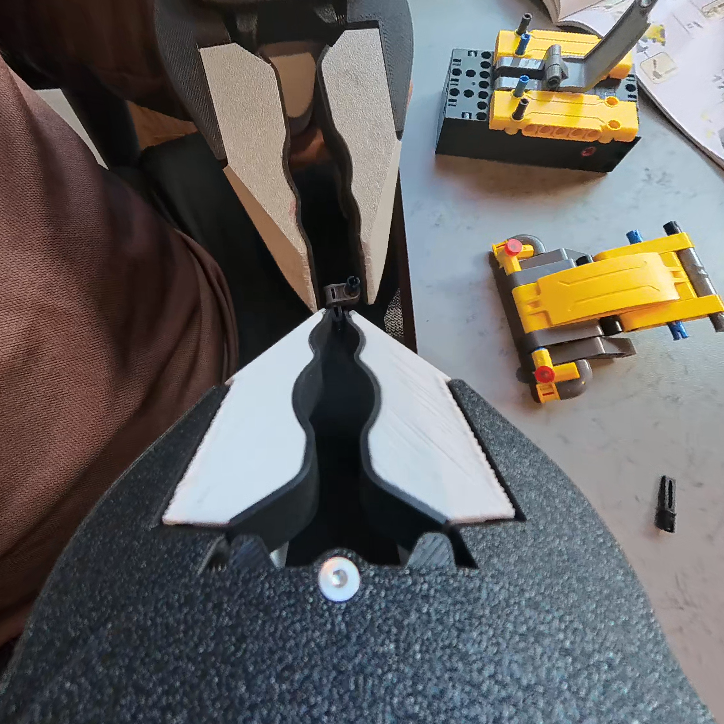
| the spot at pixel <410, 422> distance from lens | 3 inches |
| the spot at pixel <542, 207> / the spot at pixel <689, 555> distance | 7 inches |
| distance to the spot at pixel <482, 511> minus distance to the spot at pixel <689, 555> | -4 inches |
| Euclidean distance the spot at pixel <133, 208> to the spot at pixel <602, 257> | 10 inches |
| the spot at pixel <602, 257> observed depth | 7 inches |
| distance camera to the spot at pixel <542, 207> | 8 inches |
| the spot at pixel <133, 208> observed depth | 8 inches |
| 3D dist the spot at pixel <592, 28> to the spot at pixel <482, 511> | 13 inches |
